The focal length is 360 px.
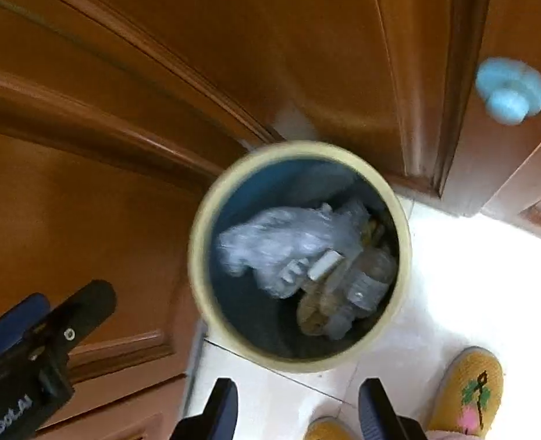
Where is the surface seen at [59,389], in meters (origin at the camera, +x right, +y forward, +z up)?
(-0.079, 0.103, -0.057)

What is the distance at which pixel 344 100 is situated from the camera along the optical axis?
0.278m

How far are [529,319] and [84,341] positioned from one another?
639mm

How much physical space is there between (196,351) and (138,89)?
1.540 ft

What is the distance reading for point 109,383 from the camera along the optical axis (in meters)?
0.407

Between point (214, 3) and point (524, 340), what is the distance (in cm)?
59.2

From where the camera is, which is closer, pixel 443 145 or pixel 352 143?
pixel 443 145

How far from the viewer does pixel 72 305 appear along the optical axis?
0.145 meters

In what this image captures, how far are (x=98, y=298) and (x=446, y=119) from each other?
243 mm

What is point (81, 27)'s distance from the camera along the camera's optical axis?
0.768 ft

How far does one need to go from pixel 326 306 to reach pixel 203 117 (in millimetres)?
292

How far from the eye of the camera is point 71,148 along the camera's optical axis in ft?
1.002

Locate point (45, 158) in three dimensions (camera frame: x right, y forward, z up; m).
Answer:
(-0.207, 0.281, 0.067)

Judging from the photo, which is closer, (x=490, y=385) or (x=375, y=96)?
(x=375, y=96)

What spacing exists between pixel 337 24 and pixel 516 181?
19.7cm

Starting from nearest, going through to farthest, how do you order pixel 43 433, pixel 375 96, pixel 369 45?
pixel 369 45, pixel 375 96, pixel 43 433

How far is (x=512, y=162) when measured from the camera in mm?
212

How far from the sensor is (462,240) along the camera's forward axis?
499 millimetres

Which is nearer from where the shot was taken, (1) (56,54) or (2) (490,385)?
(1) (56,54)

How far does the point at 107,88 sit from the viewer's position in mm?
316

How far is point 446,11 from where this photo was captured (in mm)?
122

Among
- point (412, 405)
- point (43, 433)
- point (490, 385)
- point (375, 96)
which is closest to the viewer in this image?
point (375, 96)

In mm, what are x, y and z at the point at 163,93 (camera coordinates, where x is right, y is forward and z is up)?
(-123, 384, 150)
